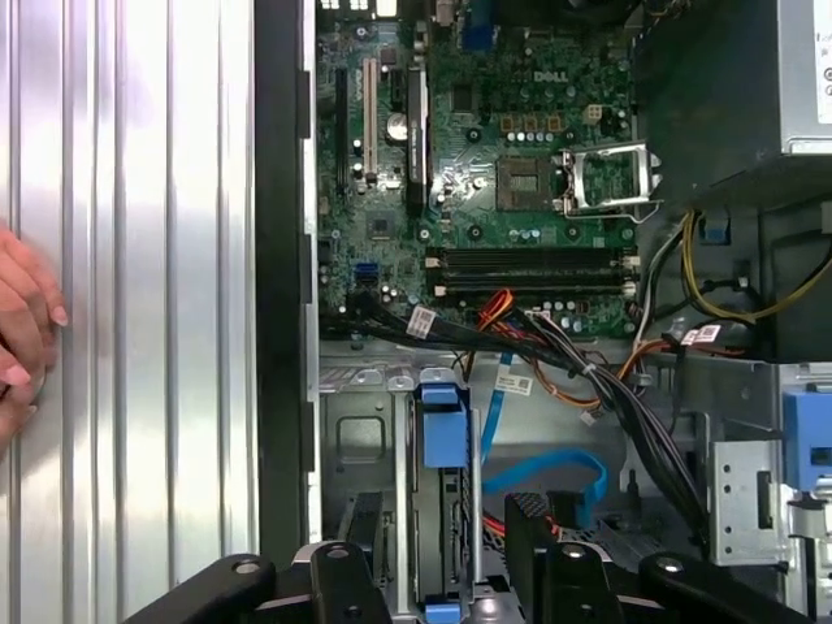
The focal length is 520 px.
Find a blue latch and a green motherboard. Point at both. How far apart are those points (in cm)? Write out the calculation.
Blue latch: pixel (443, 406), depth ≈ 25.1 cm
Green motherboard: pixel (527, 98), depth ≈ 39.4 cm
Gap in the image plane ≈ 22.3 cm
Depth gap = 39.4 − 25.1 = 14.3 cm
Total distance = √(gap in the image plane² + depth gap²) = √(22.3² + 14.3²) = 26.5 cm
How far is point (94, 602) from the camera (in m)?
0.391
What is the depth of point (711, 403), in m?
0.304
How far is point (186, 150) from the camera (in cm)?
40.1
